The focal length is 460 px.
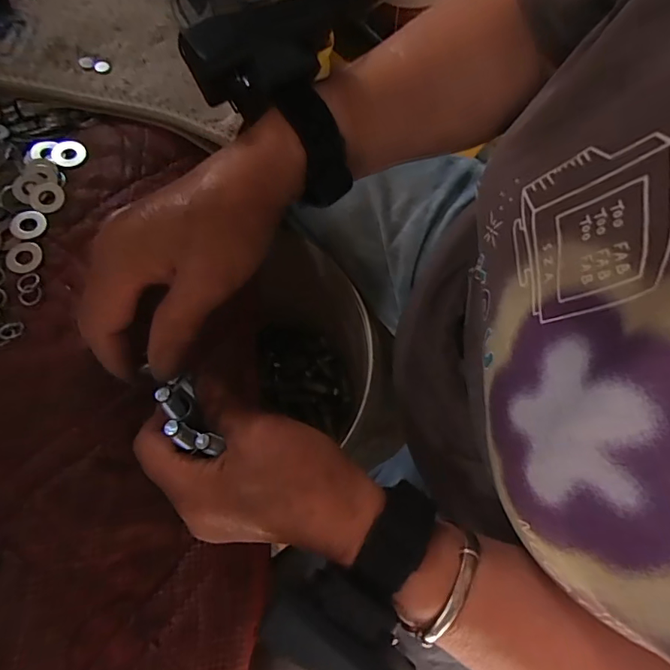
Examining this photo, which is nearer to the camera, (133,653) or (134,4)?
(133,653)

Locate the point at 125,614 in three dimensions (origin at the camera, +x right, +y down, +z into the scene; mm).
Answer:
(-108, 144, 239)

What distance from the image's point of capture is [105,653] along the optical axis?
227 mm

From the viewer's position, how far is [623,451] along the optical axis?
0.158 metres

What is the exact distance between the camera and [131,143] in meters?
0.329

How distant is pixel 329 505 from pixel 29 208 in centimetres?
27.3

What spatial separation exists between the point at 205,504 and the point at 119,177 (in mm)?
230

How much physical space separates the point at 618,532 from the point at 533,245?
0.376ft

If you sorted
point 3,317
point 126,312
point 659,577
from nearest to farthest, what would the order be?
1. point 659,577
2. point 126,312
3. point 3,317

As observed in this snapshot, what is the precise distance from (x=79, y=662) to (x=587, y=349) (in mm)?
266

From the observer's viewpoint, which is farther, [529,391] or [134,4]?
[134,4]

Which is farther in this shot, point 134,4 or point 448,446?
point 134,4

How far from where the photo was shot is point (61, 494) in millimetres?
245

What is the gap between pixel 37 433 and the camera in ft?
0.824

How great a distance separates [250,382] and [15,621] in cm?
41.9

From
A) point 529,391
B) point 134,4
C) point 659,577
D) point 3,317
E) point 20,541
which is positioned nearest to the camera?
point 659,577

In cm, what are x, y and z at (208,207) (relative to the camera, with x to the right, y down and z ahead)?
(-5.7, -5.7, 20.7)

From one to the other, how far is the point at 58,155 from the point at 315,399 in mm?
382

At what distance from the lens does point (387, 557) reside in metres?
0.205

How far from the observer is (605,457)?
0.161m

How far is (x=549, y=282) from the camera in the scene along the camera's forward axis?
0.192 m

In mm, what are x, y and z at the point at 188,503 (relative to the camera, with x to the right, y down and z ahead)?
(-67, 77, 212)

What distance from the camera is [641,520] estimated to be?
15.4cm
